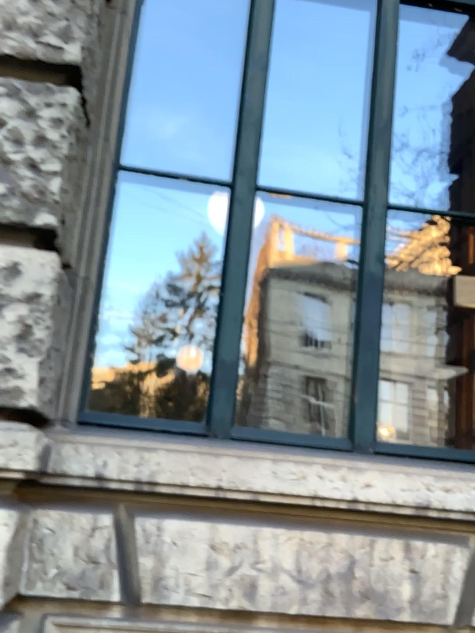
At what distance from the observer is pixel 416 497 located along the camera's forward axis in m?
2.28

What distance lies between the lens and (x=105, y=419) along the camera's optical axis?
8.01ft

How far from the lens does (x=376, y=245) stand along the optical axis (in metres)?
2.84

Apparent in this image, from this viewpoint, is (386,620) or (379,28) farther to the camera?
(379,28)

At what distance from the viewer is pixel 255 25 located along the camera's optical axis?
2.99 m

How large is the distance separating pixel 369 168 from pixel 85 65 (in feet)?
3.88

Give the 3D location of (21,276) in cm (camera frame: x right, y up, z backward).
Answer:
(-60, 11, -201)

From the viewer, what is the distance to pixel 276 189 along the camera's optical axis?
292 cm

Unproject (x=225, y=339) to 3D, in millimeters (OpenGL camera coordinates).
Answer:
(-44, -86, -2668)

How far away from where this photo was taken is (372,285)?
110 inches

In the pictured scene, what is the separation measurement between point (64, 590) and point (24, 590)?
115 millimetres

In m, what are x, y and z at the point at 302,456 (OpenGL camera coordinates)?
(0.21, -0.45, -2.31)

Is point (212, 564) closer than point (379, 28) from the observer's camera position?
Yes

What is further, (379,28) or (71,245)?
(379,28)

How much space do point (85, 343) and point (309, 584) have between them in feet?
3.47

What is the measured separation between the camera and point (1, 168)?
2073mm

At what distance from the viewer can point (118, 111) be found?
2682mm

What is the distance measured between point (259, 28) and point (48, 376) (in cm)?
170

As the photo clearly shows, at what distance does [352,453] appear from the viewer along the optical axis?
93.7 inches

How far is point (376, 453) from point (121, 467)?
33.2 inches

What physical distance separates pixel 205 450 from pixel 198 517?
21cm
